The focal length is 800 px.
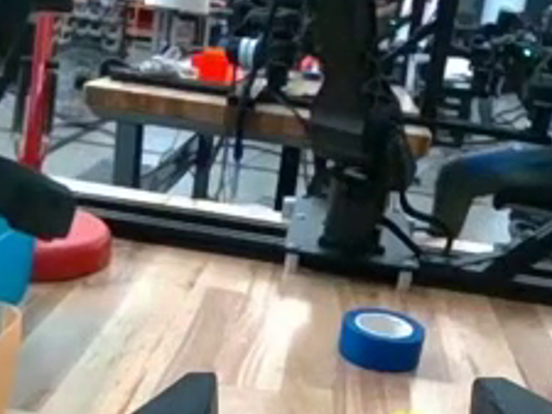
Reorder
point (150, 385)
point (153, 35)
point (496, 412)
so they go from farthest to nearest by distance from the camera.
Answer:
point (153, 35), point (150, 385), point (496, 412)

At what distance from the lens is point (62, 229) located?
0.41 metres

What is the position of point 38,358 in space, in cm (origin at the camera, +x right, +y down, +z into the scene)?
(-16.1, 10.4, 53.1)

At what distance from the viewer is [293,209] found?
0.87 m

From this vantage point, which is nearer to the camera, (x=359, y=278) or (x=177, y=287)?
(x=177, y=287)

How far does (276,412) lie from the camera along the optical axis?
502 mm

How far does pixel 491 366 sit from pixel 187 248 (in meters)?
0.32

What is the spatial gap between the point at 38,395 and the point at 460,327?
1.200ft

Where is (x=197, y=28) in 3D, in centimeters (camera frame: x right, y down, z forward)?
(-20.1, -45.2, 209.2)

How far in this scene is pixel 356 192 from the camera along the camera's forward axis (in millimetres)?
766

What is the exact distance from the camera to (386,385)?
0.56 m

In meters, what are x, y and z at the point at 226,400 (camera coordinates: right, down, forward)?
(-0.032, 0.127, 0.508)

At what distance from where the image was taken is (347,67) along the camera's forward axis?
69.4 cm

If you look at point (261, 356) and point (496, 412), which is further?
point (261, 356)

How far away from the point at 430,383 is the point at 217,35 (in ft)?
5.50

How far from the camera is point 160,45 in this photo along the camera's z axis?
2092 mm

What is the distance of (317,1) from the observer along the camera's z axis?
2.207 ft

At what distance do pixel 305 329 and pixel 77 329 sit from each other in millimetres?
179

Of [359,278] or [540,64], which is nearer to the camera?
[359,278]

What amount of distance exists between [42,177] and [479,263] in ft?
1.61

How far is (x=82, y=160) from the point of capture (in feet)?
11.62

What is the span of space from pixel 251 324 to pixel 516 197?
4.158 feet

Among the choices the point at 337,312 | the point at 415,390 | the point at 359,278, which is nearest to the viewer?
the point at 415,390
